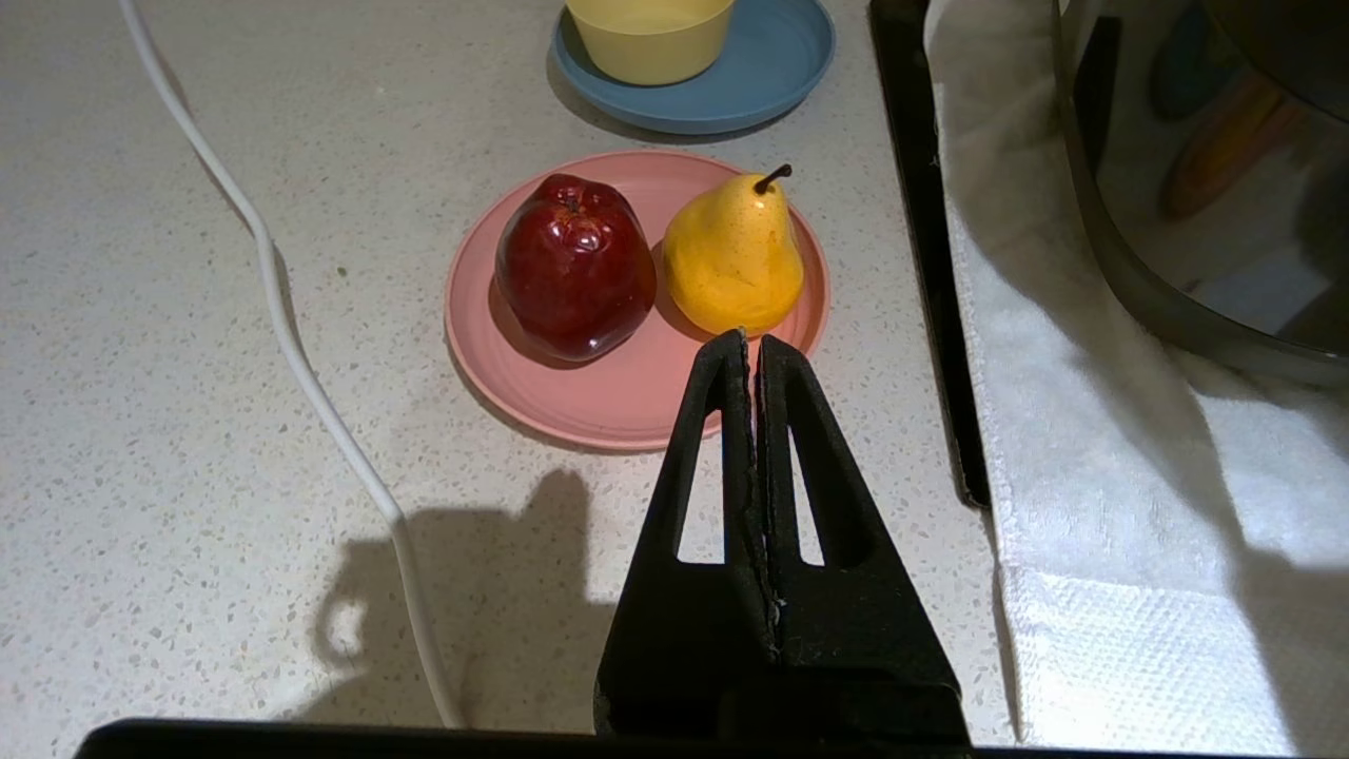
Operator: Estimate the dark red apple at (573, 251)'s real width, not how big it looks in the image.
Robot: Maybe 6.5 cm.
